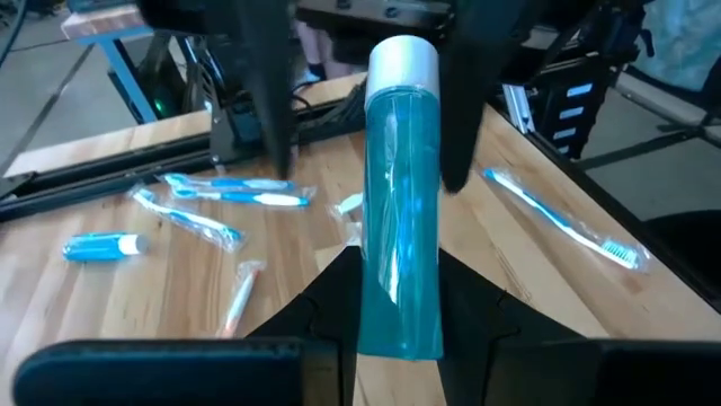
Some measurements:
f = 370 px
The picture puts the teal tube at 397,214 at a depth of 9cm.
In this photo, of the surface at 340,90 and the surface at 219,97, the more distant one is the surface at 340,90.
Of the pair the surface at 37,265 and the surface at 29,179, the one farther out is the surface at 29,179.
The camera depth at the surface at 69,105 is 248cm.
In camera coordinates, the surface at 410,238 has a depth of 9cm.
The camera is separated from the surface at 491,59 by 13cm.
